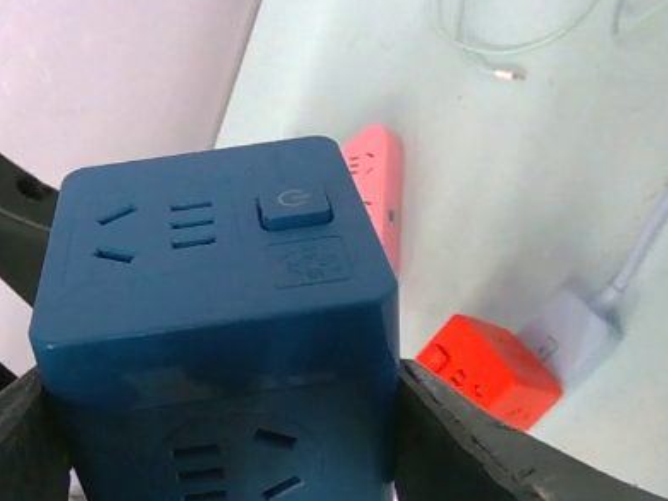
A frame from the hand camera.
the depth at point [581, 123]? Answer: The distance from the camera to point [581, 123] is 53.7 cm.
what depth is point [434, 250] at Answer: The estimated depth of point [434, 250] from the camera is 58.9 cm.
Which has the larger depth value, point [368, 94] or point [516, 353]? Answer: For point [368, 94] versus point [516, 353], the deeper object is point [368, 94].
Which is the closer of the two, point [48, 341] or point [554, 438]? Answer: Of point [554, 438] and point [48, 341], the one nearer the lens is point [48, 341].
